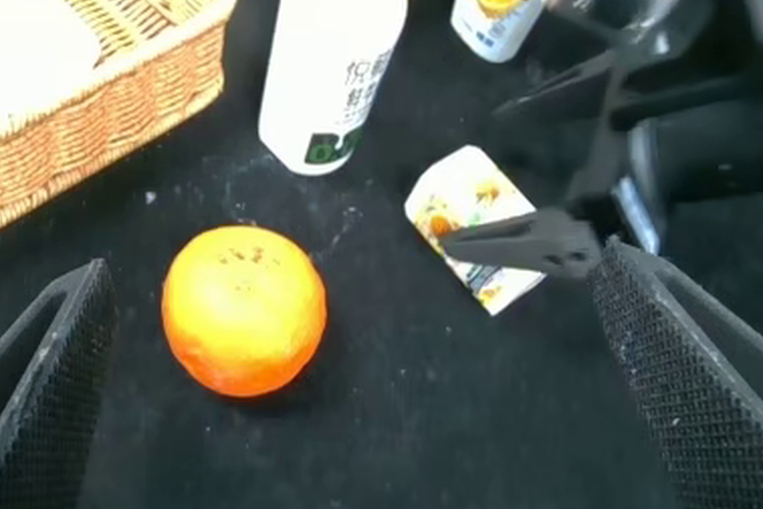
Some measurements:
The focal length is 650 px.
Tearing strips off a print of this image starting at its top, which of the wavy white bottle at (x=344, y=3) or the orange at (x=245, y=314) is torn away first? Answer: the wavy white bottle
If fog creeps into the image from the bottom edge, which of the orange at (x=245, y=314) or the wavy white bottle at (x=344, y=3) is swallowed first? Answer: the orange
